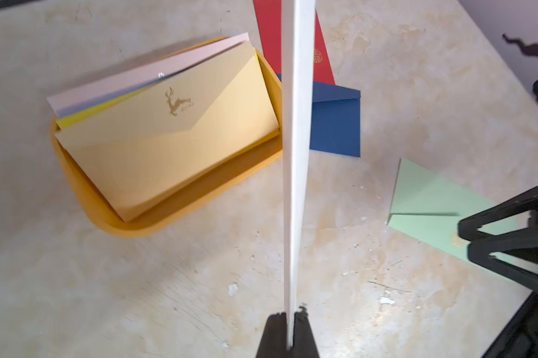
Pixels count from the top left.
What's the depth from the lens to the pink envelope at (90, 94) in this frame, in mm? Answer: 272 millimetres.
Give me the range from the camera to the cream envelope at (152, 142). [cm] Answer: 28.7 centimetres.
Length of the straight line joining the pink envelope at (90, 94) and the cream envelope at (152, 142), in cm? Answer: 7.2 centimetres.
